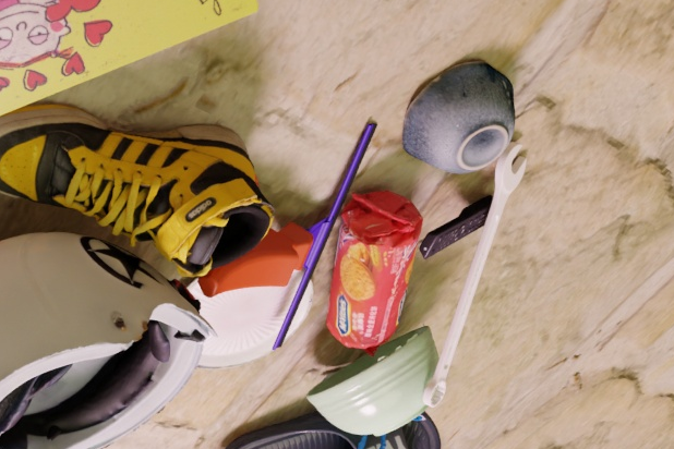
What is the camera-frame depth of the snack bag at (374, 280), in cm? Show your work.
Opposite edges: (385, 190), (361, 349)
True size parallel to the image plane ≈ 15.6 cm
Size in the image = sqrt((385 - 361)^2 + (349 - 190)^2) = 161 px
Focal length ≈ 1000 px
Depth = focal length * true size / size in the image = 1000 * 15.6 / 161 = 96.9 cm
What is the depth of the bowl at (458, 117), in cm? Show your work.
Opposite edges: (458, 61), (458, 174)
True size parallel to the image plane ≈ 10.1 cm
Size in the image = 174 - 61 = 113 px
Depth = focal length * true size / size in the image = 1000 * 10.1 / 113 = 89.4 cm
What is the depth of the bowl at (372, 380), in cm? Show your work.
Opposite edges: (316, 410), (434, 343)
True size parallel to the image plane ≈ 14.4 cm
Size in the image = sqrt((434 - 316)^2 + (410 - 343)^2) = 136 px
Depth = focal length * true size / size in the image = 1000 * 14.4 / 136 = 105.9 cm
